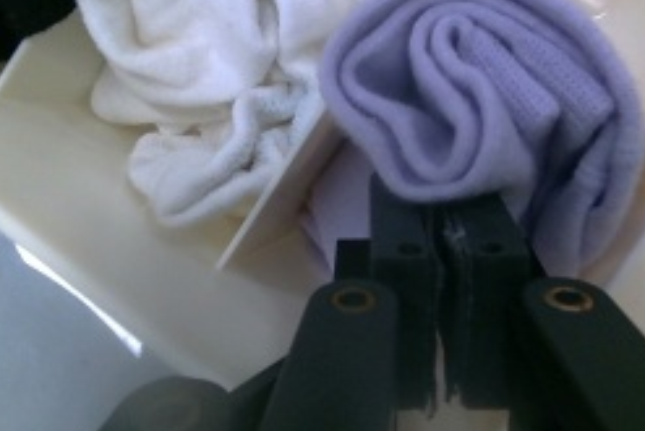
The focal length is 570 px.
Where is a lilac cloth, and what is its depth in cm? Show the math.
Position in the image: (481, 95)
Edges: (344, 24), (637, 173)
Apparent size = sqrt((637 - 344)^2 + (173 - 24)^2) = 329 px
Physical size: about 4.8 cm
Depth = focal length * physical size / apparent size = 570 * 4.8 / 329 = 8.3 cm
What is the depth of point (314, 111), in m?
0.105
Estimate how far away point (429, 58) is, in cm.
7.9
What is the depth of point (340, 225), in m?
0.119
